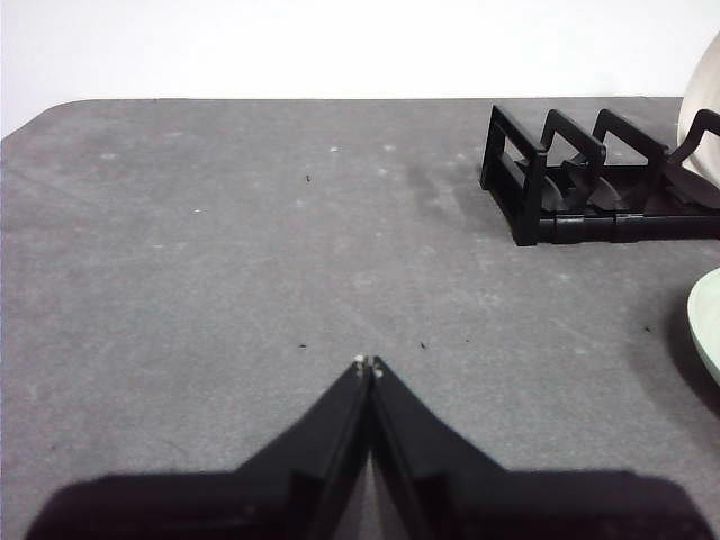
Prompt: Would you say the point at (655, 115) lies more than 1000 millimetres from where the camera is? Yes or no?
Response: No

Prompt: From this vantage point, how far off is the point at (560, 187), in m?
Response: 0.470 metres

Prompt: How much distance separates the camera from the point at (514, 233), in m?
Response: 0.419 metres

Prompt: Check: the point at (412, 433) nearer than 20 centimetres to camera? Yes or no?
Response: Yes

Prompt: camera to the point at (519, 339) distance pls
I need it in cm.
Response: 31.7 centimetres

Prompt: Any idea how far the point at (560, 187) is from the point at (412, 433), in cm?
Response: 42.9 centimetres

